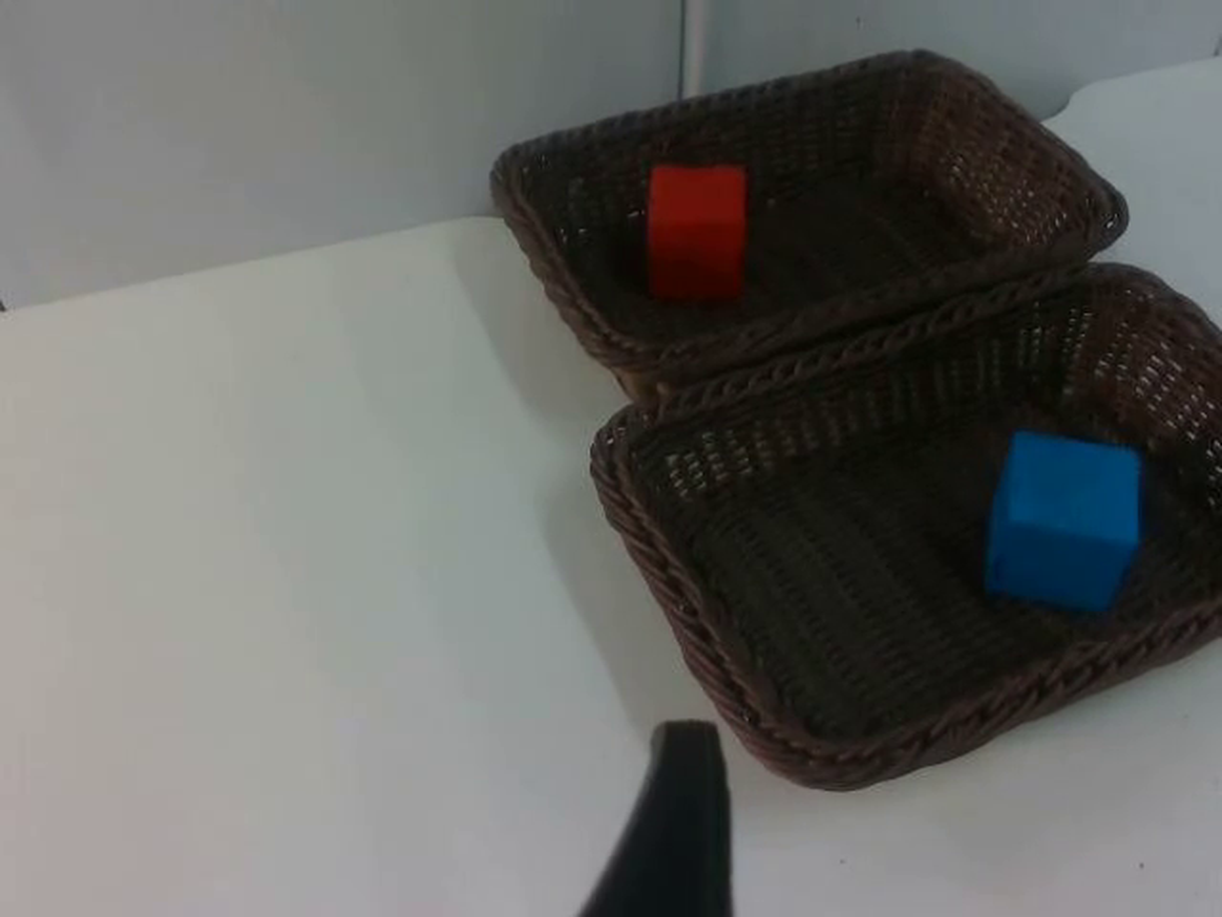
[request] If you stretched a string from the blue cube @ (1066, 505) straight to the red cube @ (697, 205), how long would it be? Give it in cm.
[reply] 23.6 centimeters
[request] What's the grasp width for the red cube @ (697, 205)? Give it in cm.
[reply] 4.9 centimeters
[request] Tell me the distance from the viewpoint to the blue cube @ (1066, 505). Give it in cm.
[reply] 47.0 centimeters
